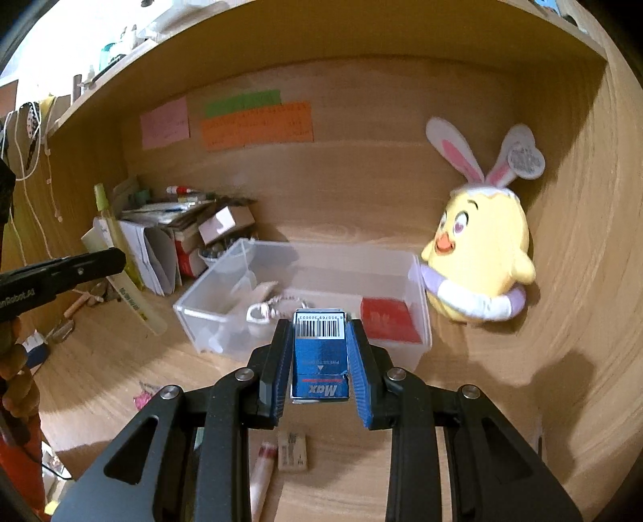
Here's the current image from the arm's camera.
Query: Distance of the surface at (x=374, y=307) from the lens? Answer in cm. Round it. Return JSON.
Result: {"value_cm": 29}
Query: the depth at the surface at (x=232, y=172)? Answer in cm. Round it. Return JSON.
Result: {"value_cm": 40}
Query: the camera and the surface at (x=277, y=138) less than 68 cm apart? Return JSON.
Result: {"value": true}
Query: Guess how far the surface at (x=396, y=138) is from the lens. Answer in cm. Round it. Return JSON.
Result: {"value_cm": 31}
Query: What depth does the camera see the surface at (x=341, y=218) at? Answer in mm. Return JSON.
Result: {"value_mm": 402}
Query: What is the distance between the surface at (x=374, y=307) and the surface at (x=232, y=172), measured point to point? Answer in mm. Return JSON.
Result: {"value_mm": 328}
